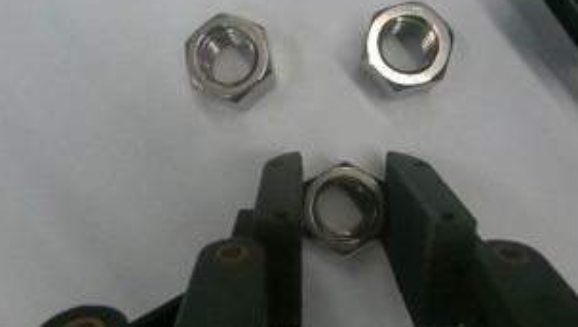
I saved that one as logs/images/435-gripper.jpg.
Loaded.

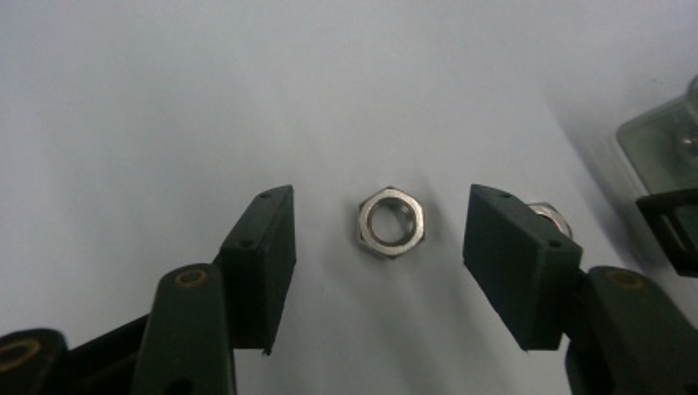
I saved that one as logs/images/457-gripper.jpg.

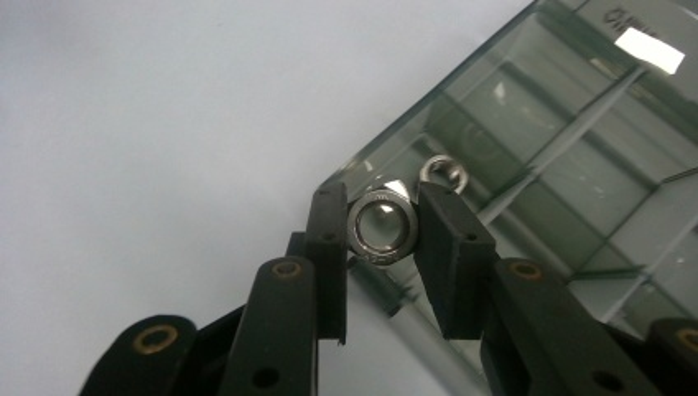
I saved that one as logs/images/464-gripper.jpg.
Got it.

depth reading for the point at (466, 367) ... 0.152 m
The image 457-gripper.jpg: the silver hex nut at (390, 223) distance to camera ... 0.123 m
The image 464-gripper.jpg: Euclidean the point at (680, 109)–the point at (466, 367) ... 0.136 m
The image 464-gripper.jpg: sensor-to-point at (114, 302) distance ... 0.163 m
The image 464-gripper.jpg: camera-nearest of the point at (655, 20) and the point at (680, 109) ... the point at (680, 109)
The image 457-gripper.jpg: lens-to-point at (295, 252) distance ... 0.119 m
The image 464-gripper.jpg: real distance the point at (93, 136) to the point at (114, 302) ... 0.086 m
